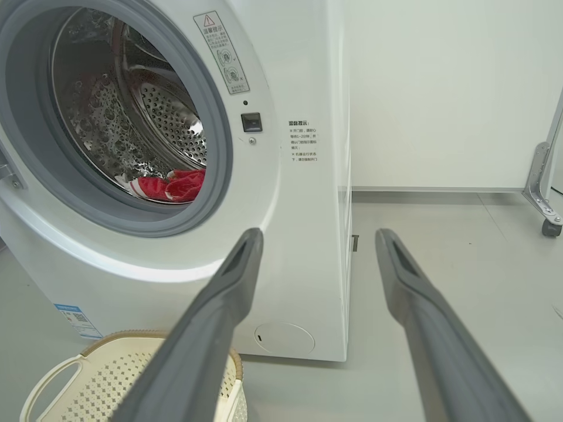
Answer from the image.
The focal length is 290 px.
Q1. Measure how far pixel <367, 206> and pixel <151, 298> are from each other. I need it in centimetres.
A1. 72.9 cm

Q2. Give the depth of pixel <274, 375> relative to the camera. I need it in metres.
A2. 0.525 m

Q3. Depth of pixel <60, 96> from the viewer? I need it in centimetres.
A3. 45.3 cm

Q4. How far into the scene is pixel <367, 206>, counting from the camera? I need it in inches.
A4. 38.9 in

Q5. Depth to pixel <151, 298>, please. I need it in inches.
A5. 19.5 in

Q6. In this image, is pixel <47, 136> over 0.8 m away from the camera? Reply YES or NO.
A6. NO

